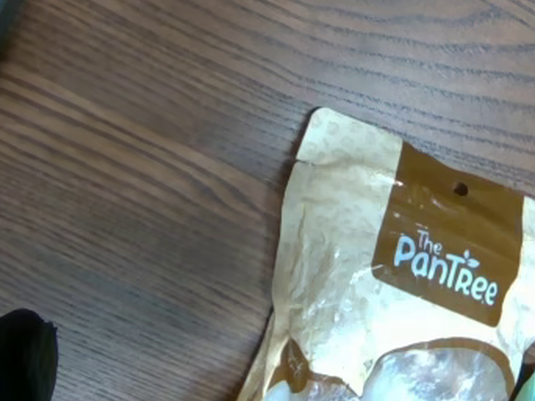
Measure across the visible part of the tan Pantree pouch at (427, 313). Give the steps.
Physical size ≈ 12.3 cm
Edge pixels: (275, 274), (531, 341)
Apparent size = √((531 - 275)² + (341 - 274)²) = 265 px
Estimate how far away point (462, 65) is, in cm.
24.1
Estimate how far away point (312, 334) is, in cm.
20.8
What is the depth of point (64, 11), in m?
0.222
